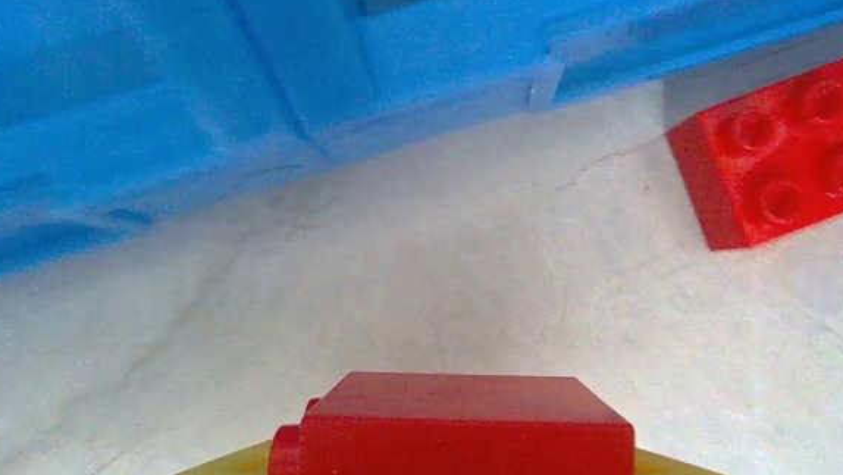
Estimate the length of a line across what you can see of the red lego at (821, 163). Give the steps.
True size ≈ 3.1 cm
Edge pixels: (790, 79), (840, 213)
Apparent size = √((840 - 790)² + (213 - 79)²) = 143 px
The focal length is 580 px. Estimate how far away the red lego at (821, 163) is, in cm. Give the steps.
Depth = focal length · true size / apparent size = 580 · 3.1 / 143 = 12.6 cm
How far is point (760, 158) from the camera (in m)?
0.123
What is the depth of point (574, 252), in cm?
14.1
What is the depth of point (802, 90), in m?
0.122
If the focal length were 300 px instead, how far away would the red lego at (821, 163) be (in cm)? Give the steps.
Depth = focal length · true size / apparent size = 300 · 3.1 / 143 = 6.5 cm
